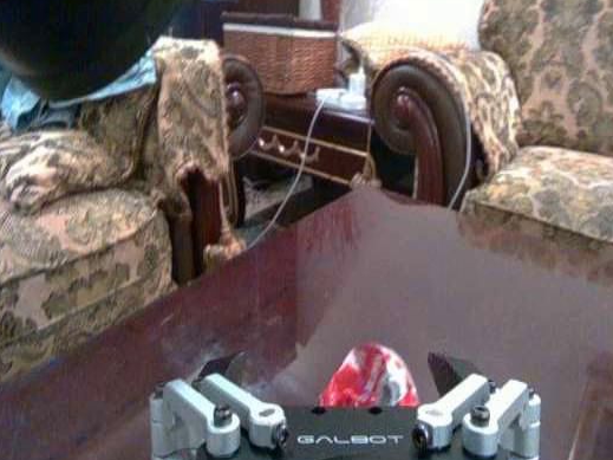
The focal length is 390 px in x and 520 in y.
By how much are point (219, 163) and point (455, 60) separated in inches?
28.68

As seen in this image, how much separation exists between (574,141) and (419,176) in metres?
0.614

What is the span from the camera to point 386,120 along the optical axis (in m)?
1.159

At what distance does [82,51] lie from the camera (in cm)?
26.5

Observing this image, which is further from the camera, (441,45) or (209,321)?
(441,45)

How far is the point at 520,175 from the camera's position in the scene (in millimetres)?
1024

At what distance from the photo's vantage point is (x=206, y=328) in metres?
0.367

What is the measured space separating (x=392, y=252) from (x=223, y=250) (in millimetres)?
556

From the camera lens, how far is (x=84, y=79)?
283 mm

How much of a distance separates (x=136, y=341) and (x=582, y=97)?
58.43 inches

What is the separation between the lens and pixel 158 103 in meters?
0.846

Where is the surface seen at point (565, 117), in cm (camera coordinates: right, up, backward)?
(89.4, 29.1, -129.9)

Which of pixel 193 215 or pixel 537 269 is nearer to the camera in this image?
pixel 537 269

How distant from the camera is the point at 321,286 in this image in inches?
17.14

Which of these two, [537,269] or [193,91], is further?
[193,91]

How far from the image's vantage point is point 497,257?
51.3 centimetres

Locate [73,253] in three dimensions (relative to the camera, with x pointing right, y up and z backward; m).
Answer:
(-0.396, -0.030, -0.661)

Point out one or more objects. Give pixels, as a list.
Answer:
- red can (369, 381)
